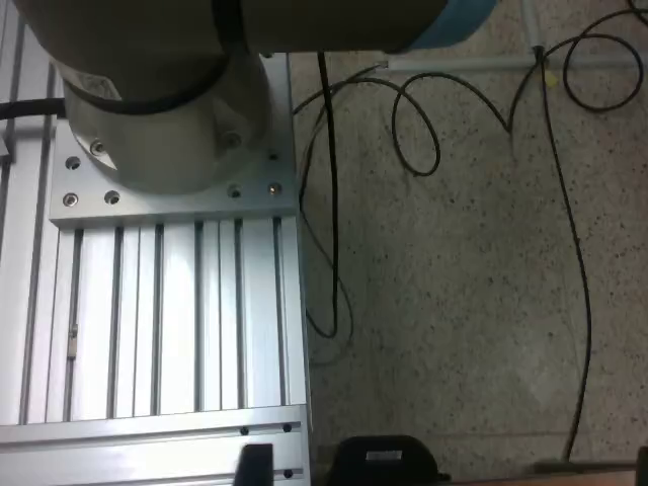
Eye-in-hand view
Q1. What's the depth to point x=235, y=395? Answer in millimetres.
A1. around 437 millimetres

Q2. At what distance from the camera does point x=322, y=449 appear? Answer in millimetres.
A2. around 1188 millimetres

Q3. distance from camera to point x=92, y=229? Answer in millimetres.
A3. around 470 millimetres

Q4. Find out if point x=560, y=396 is farther than 3000 millimetres from the camera
A4. nope

Q5. How far does point x=234, y=394 lie from the point of view of this shot? Answer in millimetres.
A5. around 437 millimetres

Q6. does point x=341, y=265 sit further than 600 millimetres away from the lens
A6. yep

Q7. If I'm looking through this camera, how far away is point x=85, y=459? Answer in millimetres.
A7. around 420 millimetres

